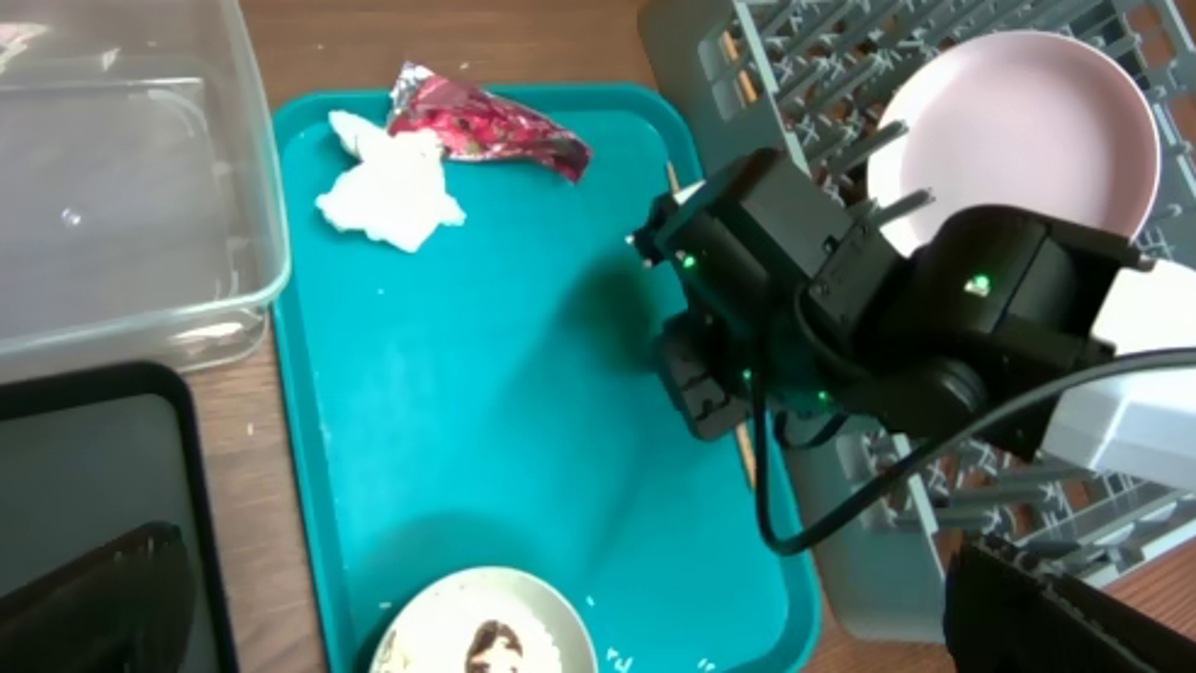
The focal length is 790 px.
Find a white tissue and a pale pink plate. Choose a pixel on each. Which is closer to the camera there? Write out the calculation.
White tissue: pixel (390, 200), depth ≈ 47.0 cm
Pale pink plate: pixel (1034, 137), depth ≈ 53.7 cm
Compare the depths: 47.0 < 53.7
Closer to the camera: white tissue
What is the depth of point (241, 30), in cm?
38.6
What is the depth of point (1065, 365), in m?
0.257
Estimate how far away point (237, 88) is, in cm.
39.0
